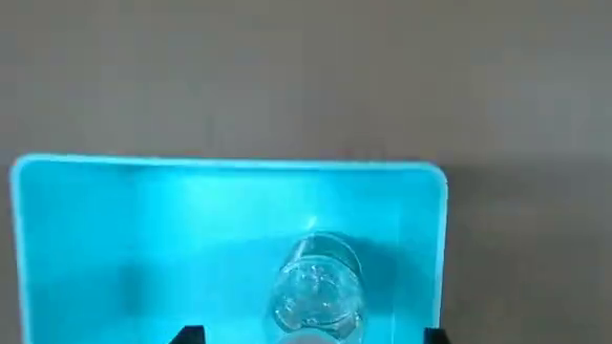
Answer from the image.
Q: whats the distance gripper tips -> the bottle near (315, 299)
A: 0.050 m
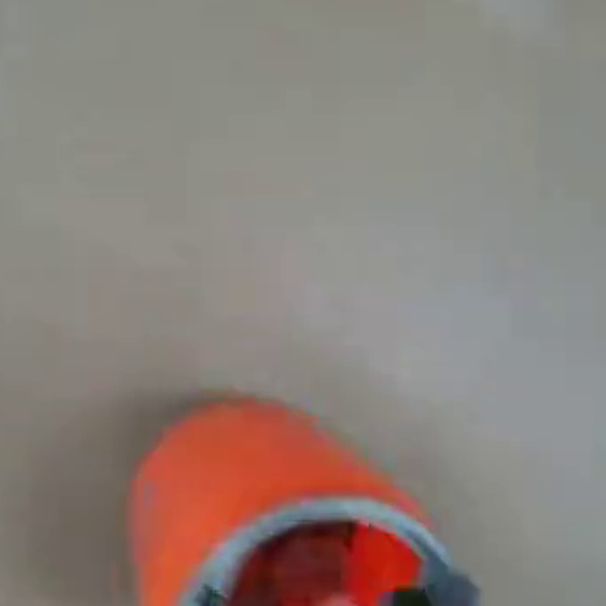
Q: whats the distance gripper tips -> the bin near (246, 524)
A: 0.187 m
